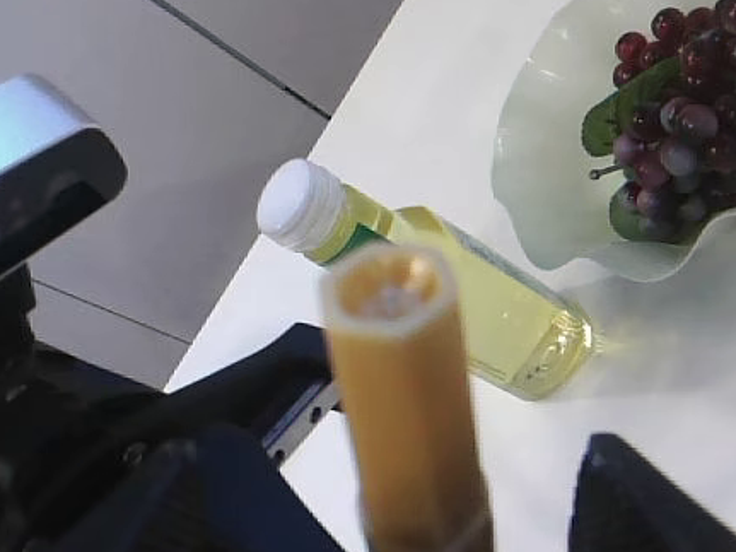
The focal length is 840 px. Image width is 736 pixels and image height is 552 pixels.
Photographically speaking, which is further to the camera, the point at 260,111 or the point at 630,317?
the point at 260,111

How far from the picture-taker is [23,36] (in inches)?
46.65

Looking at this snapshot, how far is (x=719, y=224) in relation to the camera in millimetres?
447

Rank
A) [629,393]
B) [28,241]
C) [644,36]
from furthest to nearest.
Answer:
[644,36] → [629,393] → [28,241]

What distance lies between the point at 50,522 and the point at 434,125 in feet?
1.87

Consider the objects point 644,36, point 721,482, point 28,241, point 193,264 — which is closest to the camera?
point 28,241

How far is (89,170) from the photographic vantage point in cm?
18.7

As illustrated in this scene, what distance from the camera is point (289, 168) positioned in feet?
1.29

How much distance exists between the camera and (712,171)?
400mm

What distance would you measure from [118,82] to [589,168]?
3.041 feet

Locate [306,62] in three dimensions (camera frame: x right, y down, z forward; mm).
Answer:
(-99, -345, 1361)

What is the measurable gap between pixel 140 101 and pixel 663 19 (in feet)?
3.16

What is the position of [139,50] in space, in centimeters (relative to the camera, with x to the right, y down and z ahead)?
(-33.7, -33.2, 125.4)

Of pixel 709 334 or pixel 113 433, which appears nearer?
pixel 113 433

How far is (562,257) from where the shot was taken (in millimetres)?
466

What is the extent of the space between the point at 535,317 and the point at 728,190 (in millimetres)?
118

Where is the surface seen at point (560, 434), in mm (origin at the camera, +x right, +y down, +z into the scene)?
(110, 91, 474)

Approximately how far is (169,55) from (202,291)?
16.30 inches

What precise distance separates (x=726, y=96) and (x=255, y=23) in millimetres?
1024

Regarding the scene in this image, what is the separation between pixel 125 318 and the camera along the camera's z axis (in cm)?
144.3

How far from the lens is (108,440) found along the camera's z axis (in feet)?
0.60

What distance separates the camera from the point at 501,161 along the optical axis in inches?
21.09

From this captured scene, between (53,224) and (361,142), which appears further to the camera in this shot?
(361,142)
